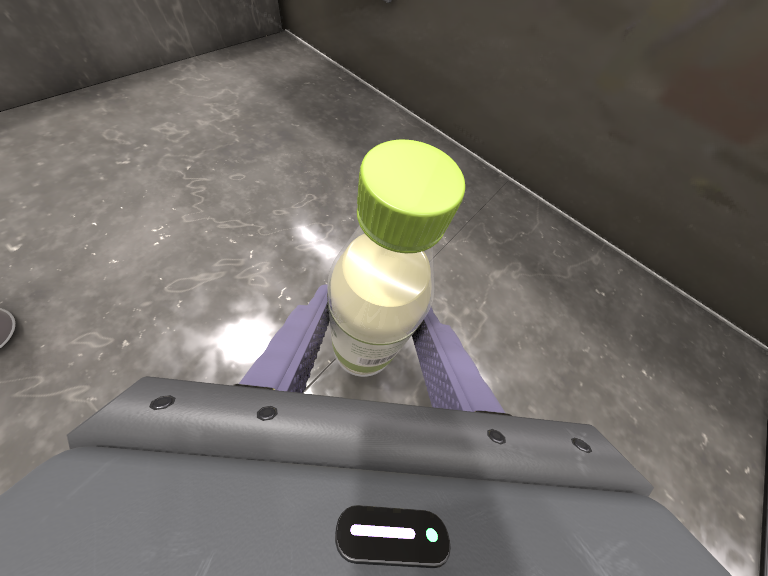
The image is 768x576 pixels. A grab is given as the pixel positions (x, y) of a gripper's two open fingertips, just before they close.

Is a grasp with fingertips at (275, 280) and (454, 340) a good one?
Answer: No

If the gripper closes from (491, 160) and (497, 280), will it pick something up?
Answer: No

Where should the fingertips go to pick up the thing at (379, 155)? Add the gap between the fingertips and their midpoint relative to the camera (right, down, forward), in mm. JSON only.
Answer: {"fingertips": [[329, 215], [461, 254]], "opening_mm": 56, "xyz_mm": [5, -22, 110]}

